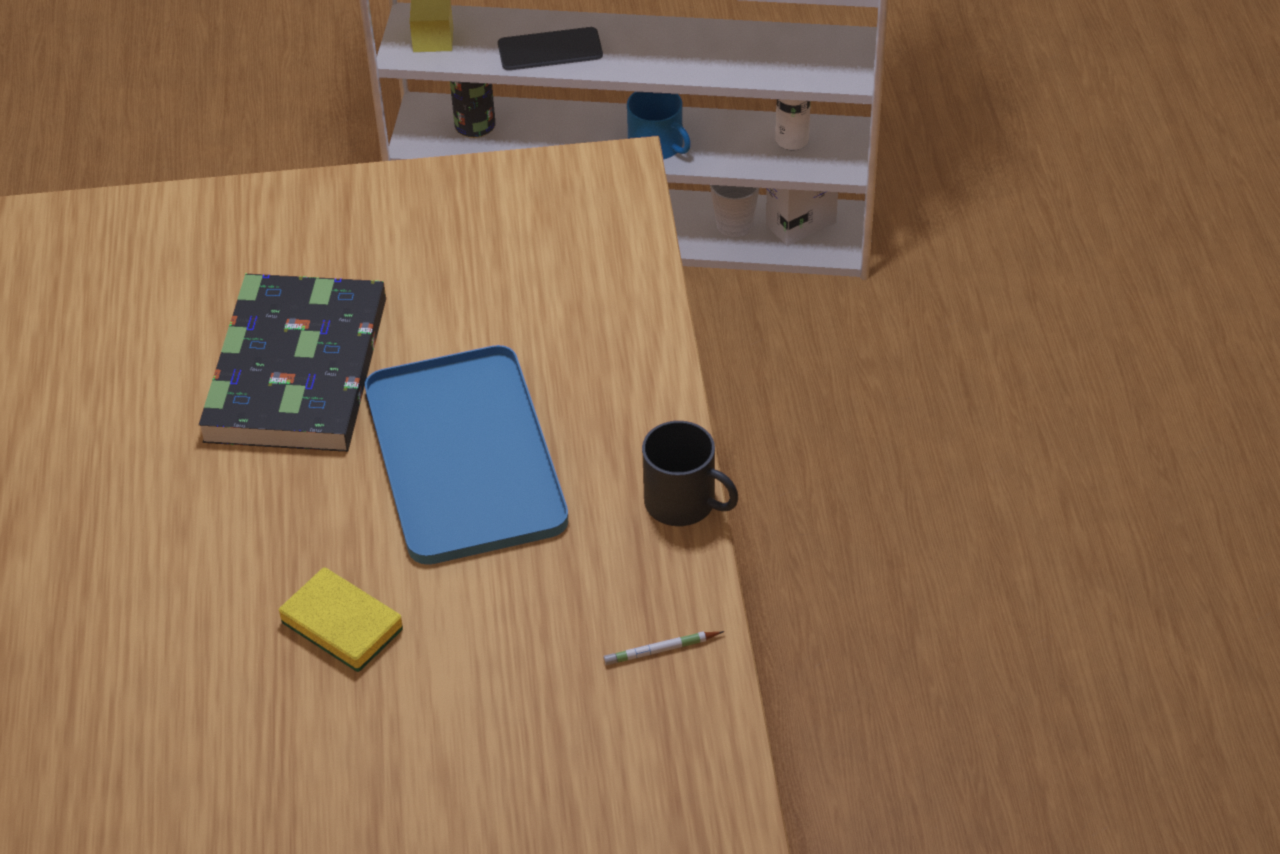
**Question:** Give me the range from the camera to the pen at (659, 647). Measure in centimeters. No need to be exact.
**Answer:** around 240 centimeters

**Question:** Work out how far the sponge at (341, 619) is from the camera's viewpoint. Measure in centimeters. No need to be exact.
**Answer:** around 241 centimeters

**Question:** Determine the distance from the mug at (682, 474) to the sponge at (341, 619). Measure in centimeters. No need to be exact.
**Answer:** around 39 centimeters

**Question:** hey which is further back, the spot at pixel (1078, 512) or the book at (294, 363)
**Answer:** the spot at pixel (1078, 512)

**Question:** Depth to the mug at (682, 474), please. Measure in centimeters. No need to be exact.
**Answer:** around 245 centimeters

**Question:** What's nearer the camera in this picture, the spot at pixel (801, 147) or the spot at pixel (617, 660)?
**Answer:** the spot at pixel (617, 660)

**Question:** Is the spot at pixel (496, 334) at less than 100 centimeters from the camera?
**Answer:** no

